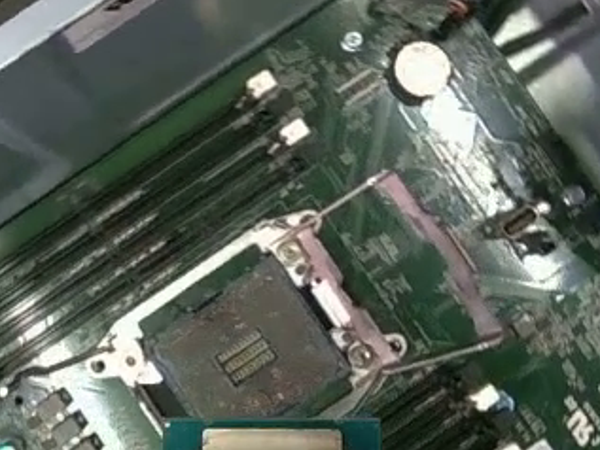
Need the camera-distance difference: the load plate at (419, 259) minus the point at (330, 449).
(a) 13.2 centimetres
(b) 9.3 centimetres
a
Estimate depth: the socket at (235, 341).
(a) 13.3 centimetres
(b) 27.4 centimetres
b
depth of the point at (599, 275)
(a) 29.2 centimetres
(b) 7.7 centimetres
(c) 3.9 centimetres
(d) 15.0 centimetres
a
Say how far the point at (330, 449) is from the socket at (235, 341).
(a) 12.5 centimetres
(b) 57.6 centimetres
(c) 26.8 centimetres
a
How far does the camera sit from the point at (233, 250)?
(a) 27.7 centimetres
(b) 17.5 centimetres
a
